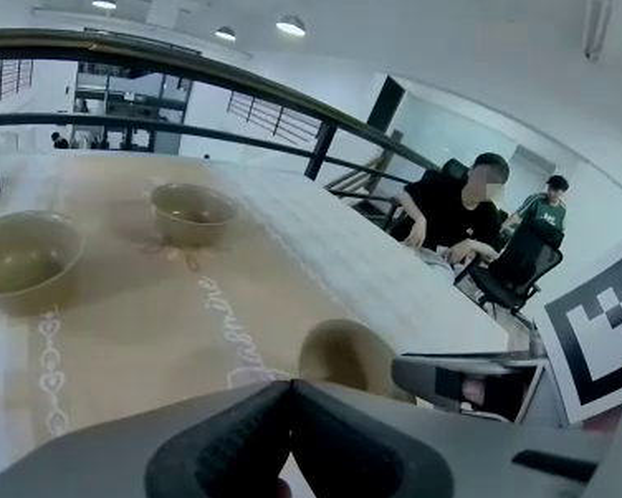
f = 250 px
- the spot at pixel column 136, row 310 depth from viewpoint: 7.8 inches
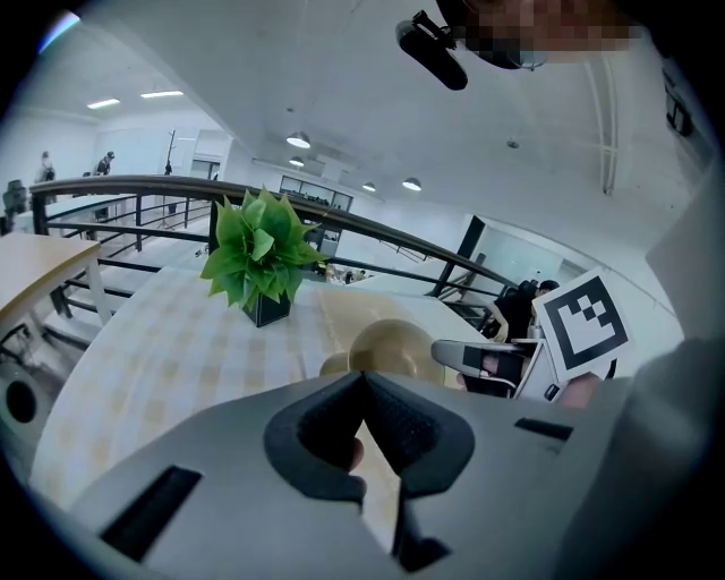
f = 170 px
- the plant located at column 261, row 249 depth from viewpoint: 7.1 inches
